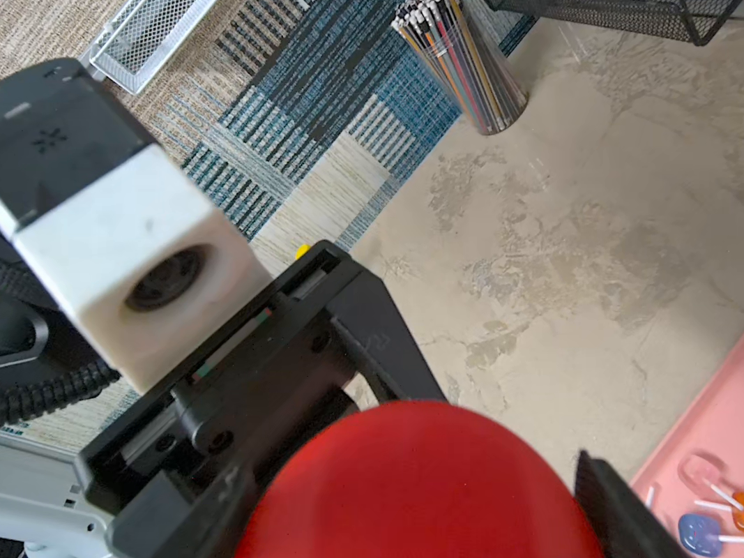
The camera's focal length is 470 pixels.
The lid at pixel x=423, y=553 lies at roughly 0.079 metres from the camera.
